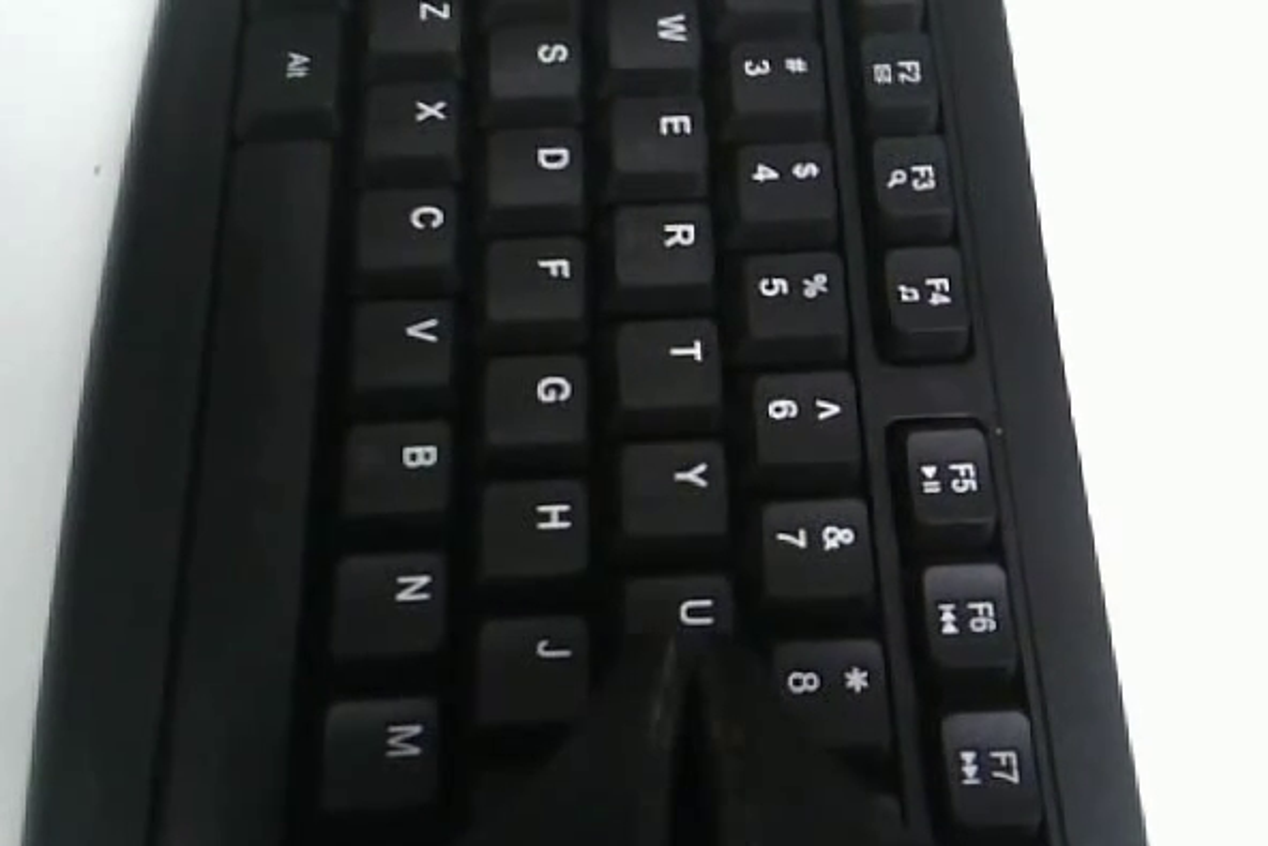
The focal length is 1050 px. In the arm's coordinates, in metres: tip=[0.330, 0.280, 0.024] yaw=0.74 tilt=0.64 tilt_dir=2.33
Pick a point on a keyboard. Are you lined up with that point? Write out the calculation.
Keyboard: pixel (540, 333)
Where the gripper would land if lowered vertically: (686, 768)
Gap right in the image ≈ -0.023 m
Gap up in the image ≈ 0.061 m
Image right, in the arm's axes = (cos(yaw), sin(yaw)) = (cos(0.74), sin(0.74)) = (0.738, 0.674)
Image up, in the arm's axes = (-sin(yaw), cos(yaw)) = (-0.674, 0.738)
Move = gap right * image right + gap up * image up = -0.023 * (0.738, 0.674) + 0.061 * (-0.674, 0.738) = (-0.058, 0.030) m
Target = tip + move = (0.330, 0.280) + (-0.058, 0.030) = (0.272, 0.310) m
Distance to move = sqrt((-0.058)^2 + 0.030^2) = 0.065 m
Lined up (within 0.02 m)? 0.065 >= 0.02, so no
